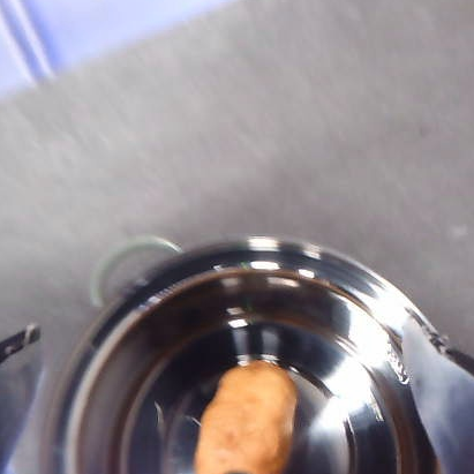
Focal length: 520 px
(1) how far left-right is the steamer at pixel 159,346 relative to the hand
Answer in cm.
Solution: 4.8 left
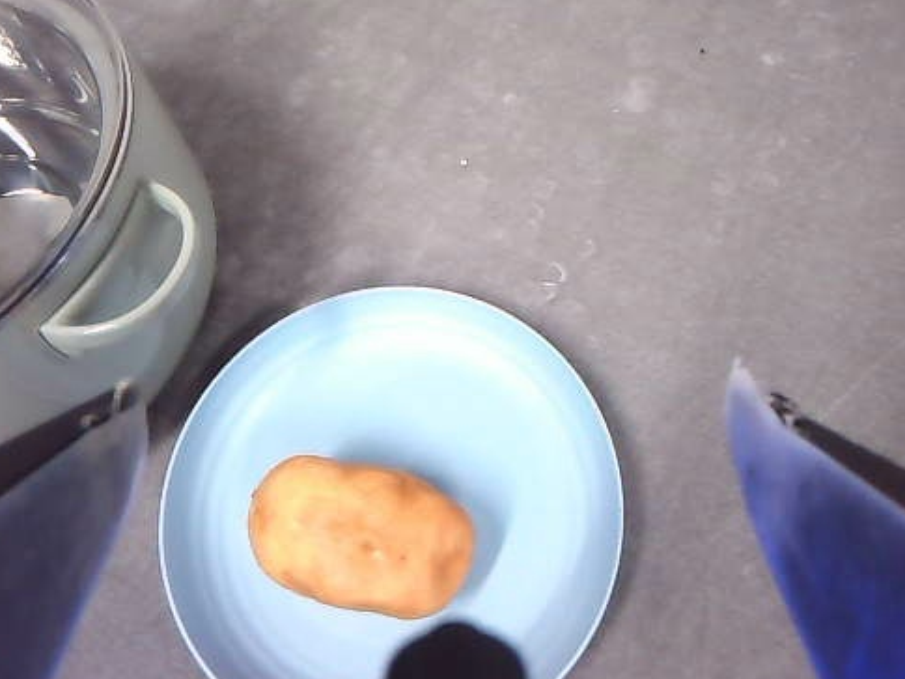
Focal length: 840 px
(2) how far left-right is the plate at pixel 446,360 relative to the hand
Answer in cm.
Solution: 0.3 right
